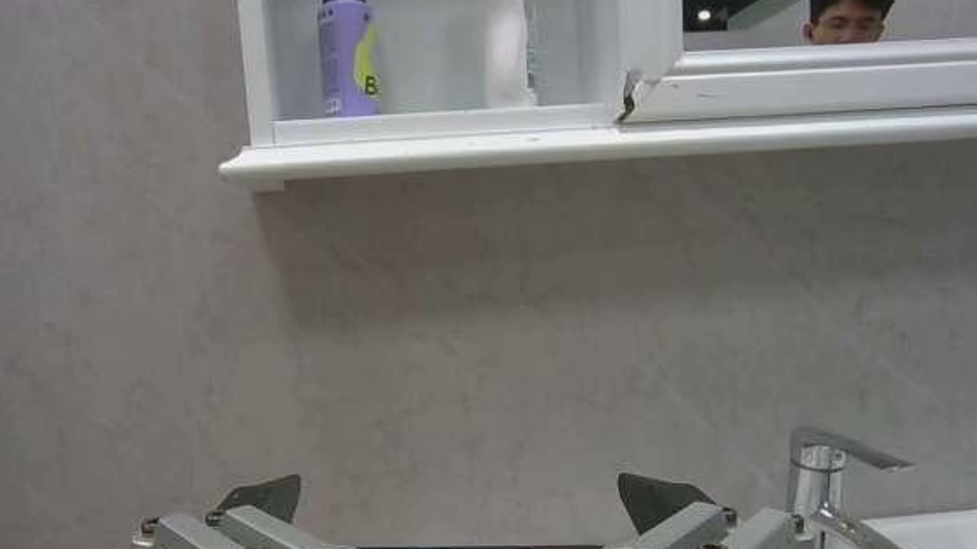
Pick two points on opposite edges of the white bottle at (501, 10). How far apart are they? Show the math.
Actual size: about 3.5 cm
Opposite edges: (483, 11), (530, 9)
Size in pixels = sqrt((530 - 483)^2 + (11 - 9)^2) = 47 px
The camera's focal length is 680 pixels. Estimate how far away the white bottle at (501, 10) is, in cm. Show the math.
Distance from the camera = focal length * actual size / size in pixels = 680 * 3.5 / 47 = 50.6 cm
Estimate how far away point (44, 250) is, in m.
0.59
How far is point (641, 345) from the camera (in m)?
0.64
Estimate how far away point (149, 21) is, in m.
0.57
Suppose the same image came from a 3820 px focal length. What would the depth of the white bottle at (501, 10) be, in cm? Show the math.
Distance from the camera = focal length * actual size / size in pixels = 3820 * 3.5 / 47 = 284.5 cm
